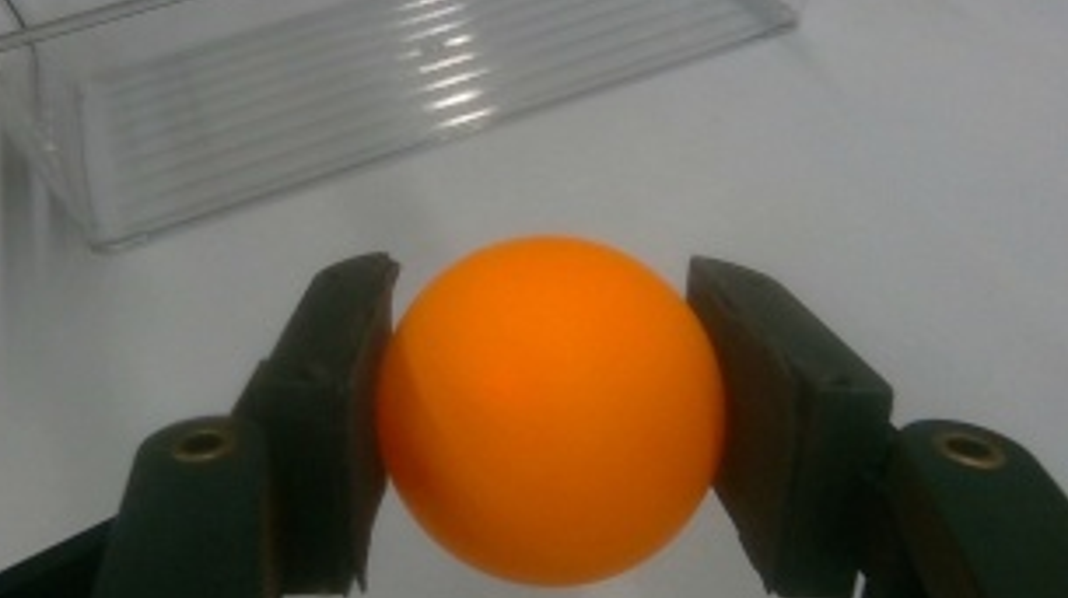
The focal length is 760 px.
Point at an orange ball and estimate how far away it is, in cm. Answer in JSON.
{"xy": [548, 393], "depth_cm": 7.4}
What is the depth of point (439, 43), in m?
0.277
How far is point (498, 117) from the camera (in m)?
0.252
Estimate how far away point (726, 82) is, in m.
0.256
